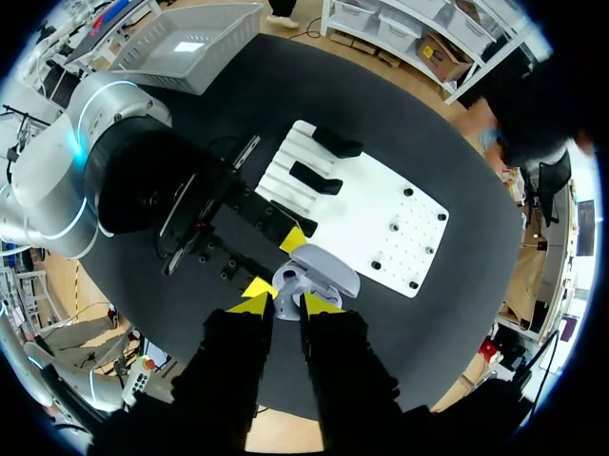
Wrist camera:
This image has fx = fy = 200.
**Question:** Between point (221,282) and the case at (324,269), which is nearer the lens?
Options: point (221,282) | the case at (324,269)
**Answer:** the case at (324,269)

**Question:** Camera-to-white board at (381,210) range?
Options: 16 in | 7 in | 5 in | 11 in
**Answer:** 11 in

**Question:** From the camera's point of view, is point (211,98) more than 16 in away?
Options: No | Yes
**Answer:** No

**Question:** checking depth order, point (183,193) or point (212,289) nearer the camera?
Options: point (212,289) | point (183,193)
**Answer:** point (183,193)

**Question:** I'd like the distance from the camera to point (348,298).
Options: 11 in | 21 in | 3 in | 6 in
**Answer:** 11 in

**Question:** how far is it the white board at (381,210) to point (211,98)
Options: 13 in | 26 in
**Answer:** 13 in

